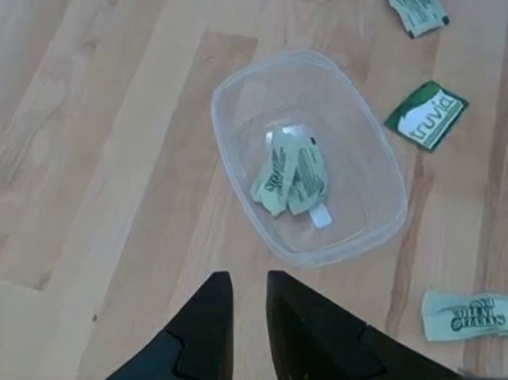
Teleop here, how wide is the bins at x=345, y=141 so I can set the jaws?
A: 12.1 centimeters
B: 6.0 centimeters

A

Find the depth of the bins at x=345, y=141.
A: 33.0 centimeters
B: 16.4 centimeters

A

